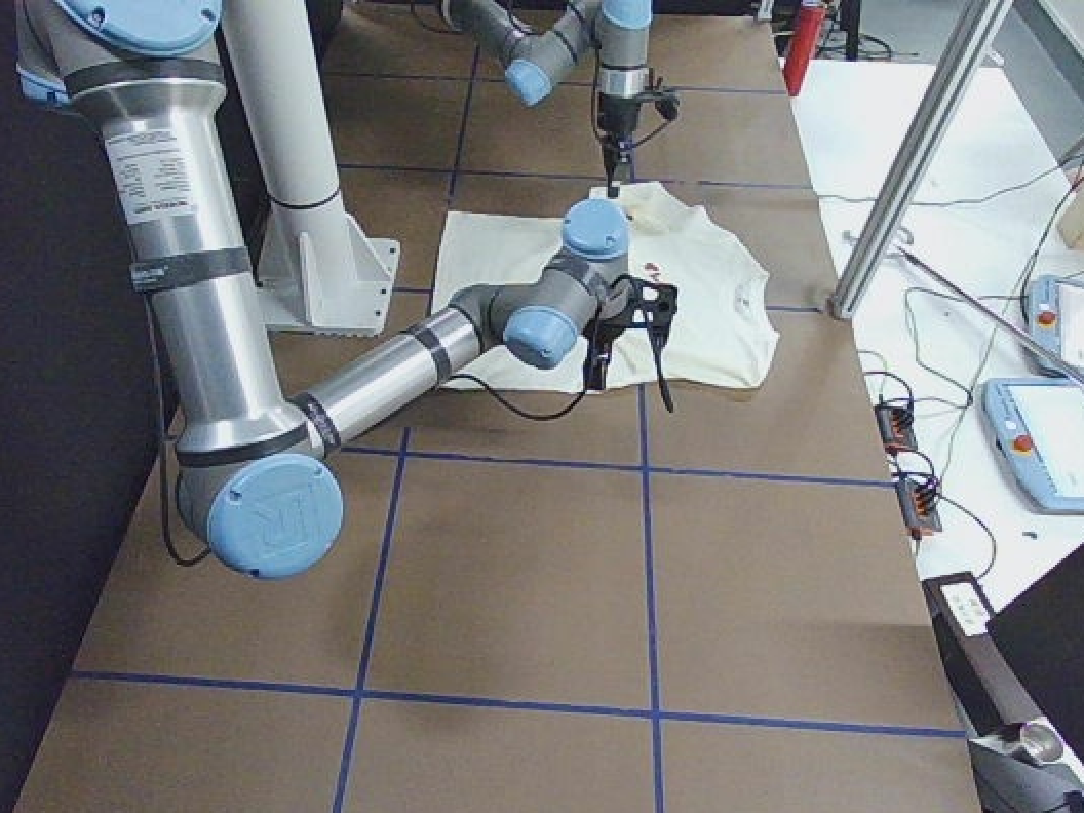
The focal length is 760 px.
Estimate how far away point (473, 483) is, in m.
1.22
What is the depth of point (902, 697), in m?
1.02
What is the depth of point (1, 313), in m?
0.90
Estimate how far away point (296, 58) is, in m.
1.09
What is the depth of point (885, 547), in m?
1.15
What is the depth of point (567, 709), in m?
1.01
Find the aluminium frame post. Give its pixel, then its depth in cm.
(912, 169), 117.4 cm
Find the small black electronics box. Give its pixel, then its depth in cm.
(894, 421), 138.0 cm
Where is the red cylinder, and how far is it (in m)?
(809, 31), 1.964 m
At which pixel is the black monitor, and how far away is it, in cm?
(1082, 643), 87.4 cm
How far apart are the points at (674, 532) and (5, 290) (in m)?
0.95
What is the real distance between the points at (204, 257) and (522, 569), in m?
0.67
